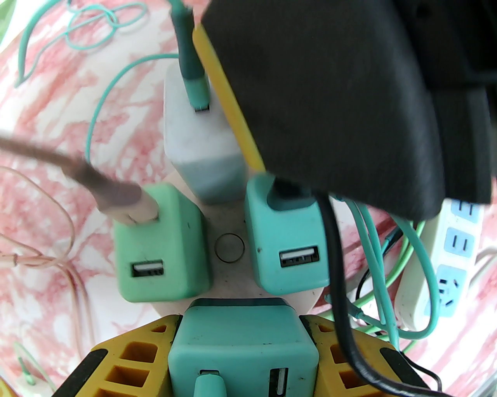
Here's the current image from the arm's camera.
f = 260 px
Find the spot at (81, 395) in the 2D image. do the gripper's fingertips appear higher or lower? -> Higher.
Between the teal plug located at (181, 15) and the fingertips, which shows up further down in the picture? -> The fingertips.
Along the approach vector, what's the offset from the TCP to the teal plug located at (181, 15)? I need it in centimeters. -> Roughly 0.7cm.
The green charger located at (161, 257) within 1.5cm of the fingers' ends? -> Nope.
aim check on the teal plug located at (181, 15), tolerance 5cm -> Nope.
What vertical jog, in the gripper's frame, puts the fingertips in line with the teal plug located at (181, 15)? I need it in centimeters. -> Up: 10.0cm.
